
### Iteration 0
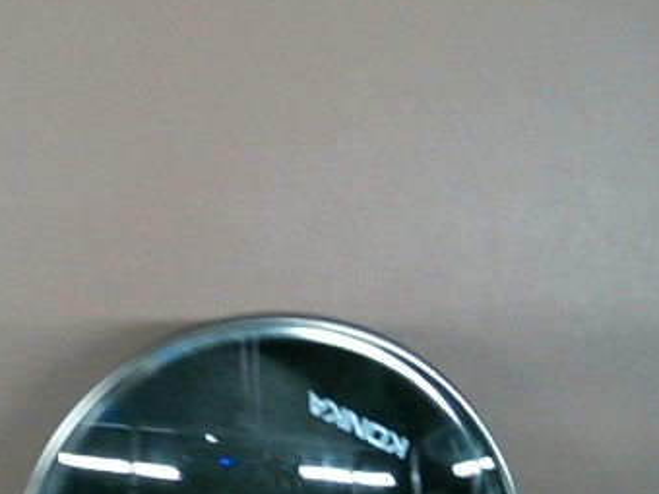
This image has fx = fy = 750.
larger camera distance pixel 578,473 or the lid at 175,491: Pixel 578,473.
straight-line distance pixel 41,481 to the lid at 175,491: 2 in.
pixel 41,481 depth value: 9 in.

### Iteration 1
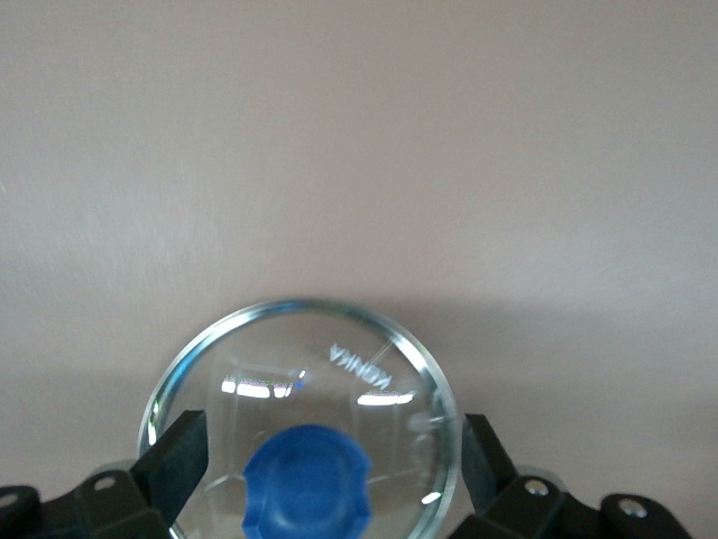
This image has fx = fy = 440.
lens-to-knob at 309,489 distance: 7 in.
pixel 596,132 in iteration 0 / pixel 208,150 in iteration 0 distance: 7 in.

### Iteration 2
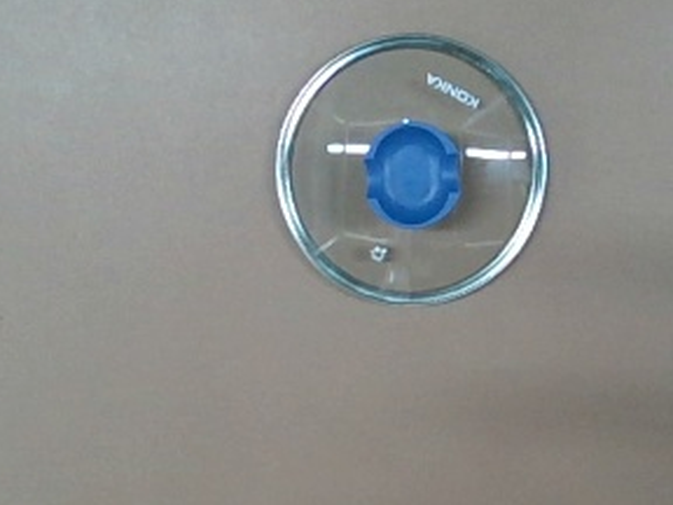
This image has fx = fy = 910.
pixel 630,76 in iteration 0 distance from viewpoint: 15 in.
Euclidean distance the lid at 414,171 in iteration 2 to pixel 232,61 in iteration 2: 6 in.
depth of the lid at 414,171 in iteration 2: 21 in.
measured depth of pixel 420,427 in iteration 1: 10 in.
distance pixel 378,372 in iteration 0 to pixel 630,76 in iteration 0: 8 in.
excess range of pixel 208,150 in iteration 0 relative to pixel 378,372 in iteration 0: 3 in.
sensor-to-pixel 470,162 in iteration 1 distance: 10 in.
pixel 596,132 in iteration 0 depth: 14 in.
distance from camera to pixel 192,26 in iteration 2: 23 in.
